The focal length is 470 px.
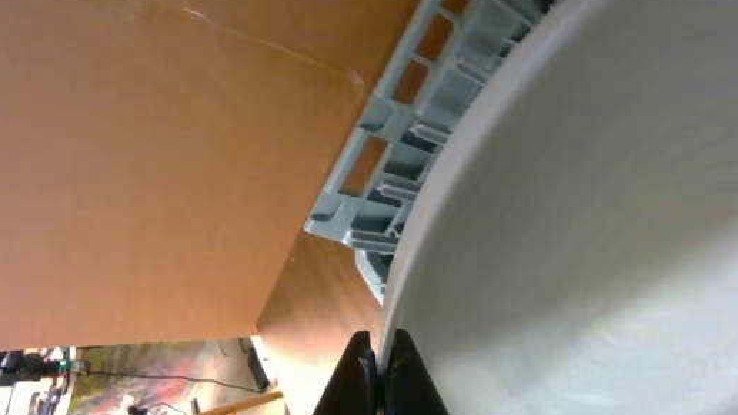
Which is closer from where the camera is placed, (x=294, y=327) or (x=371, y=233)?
(x=371, y=233)

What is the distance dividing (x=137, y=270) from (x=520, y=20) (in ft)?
1.583

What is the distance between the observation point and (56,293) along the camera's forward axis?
0.513 meters

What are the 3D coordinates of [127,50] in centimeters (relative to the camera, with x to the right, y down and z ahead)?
(-21.4, -14.0, 41.3)

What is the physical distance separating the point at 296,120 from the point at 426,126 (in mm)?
193

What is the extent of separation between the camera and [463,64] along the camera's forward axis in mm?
372

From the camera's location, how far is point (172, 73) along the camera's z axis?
44.1 centimetres

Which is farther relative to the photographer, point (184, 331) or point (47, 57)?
point (184, 331)

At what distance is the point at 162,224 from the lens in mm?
525

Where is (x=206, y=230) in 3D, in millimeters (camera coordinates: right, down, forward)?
(-192, 27, 557)

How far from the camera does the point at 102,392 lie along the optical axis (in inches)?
103.35

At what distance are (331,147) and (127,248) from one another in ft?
0.842

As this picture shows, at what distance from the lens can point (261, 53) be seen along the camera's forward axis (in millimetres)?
469

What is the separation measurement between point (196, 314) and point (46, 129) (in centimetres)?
30.2

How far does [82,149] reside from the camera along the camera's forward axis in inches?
17.38

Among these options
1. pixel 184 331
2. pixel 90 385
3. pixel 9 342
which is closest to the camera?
pixel 9 342

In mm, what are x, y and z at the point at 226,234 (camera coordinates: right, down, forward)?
(-173, 33, 574)

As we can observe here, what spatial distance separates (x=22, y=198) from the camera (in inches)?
17.37

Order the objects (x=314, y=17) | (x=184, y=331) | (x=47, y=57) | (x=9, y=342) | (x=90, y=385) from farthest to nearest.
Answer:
1. (x=90, y=385)
2. (x=184, y=331)
3. (x=9, y=342)
4. (x=314, y=17)
5. (x=47, y=57)

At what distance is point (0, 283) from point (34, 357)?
150.3 cm

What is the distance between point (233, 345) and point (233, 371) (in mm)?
135

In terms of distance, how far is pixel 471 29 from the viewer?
36.2 centimetres
